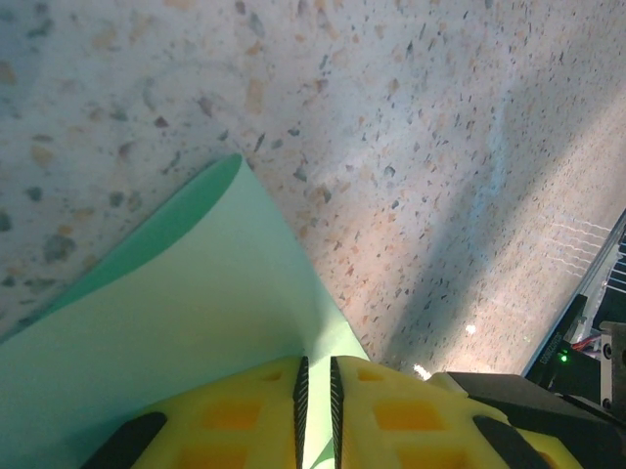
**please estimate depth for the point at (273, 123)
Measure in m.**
0.064

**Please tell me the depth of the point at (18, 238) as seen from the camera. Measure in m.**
0.044

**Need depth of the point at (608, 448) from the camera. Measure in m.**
0.096

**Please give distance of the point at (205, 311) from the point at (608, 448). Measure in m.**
0.107

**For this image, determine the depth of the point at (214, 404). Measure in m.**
0.066

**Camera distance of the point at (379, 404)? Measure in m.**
0.066

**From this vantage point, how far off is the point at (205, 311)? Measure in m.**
0.065

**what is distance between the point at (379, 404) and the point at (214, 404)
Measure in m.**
0.029

